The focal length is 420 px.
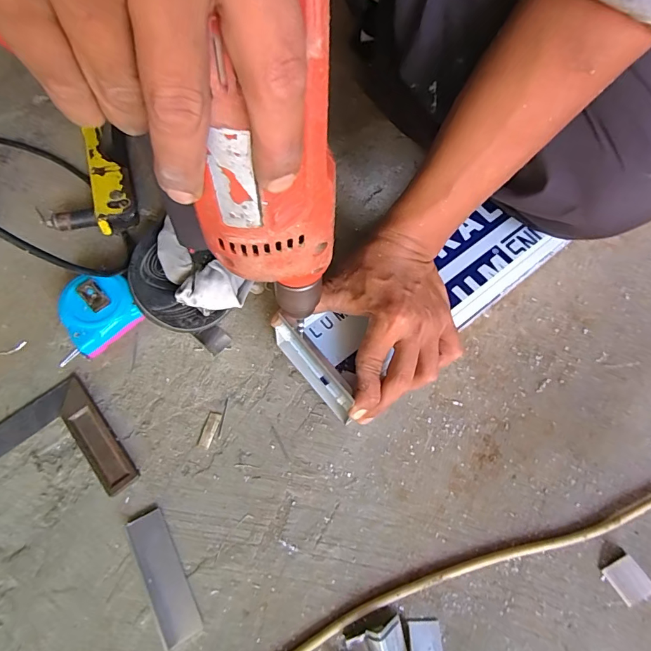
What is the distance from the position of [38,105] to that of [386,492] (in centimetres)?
61.8

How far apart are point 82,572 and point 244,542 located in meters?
0.125

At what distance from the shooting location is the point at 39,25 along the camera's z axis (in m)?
0.119

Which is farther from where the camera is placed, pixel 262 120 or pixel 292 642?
pixel 292 642

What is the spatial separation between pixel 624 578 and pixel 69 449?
0.470 metres

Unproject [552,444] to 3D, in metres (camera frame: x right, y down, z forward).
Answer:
(0.207, 0.109, 0.380)

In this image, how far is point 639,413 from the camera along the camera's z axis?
1.305ft

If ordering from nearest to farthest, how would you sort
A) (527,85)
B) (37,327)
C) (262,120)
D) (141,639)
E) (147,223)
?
(262,120) < (527,85) < (141,639) < (37,327) < (147,223)

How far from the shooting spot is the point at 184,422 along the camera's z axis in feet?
1.208

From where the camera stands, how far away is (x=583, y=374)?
0.413 m

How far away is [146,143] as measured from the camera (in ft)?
1.618

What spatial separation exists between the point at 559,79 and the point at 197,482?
15.27 inches

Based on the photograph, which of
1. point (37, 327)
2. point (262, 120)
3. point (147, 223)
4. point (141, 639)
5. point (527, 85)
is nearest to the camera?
point (262, 120)

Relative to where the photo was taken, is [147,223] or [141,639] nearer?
[141,639]

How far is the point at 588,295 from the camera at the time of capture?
0.453 metres

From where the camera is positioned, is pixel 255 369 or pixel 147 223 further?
pixel 147 223

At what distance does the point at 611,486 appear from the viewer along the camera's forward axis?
0.367m

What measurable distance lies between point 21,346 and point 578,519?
0.525 metres

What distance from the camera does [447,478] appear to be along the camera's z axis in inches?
14.26

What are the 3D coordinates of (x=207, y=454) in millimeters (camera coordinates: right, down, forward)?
(-103, 114, 358)

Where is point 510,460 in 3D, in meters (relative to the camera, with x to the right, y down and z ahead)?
(0.166, 0.122, 0.373)

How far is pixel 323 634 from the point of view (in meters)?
0.308

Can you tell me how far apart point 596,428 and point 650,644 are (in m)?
0.166
